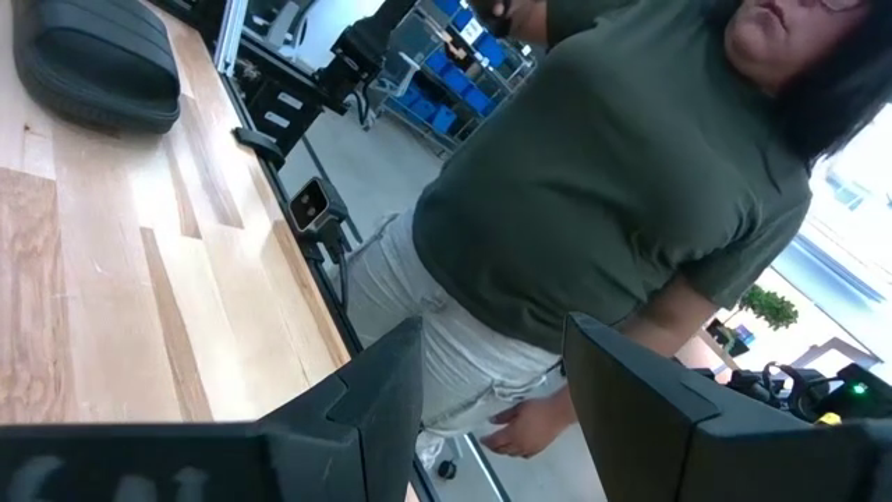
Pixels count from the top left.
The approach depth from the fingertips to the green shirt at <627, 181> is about 36.4 centimetres.
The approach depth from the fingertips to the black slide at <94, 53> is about 25.4 centimetres.
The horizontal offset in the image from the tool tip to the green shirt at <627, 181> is 17.1 centimetres to the right.
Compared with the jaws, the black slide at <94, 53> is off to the left.
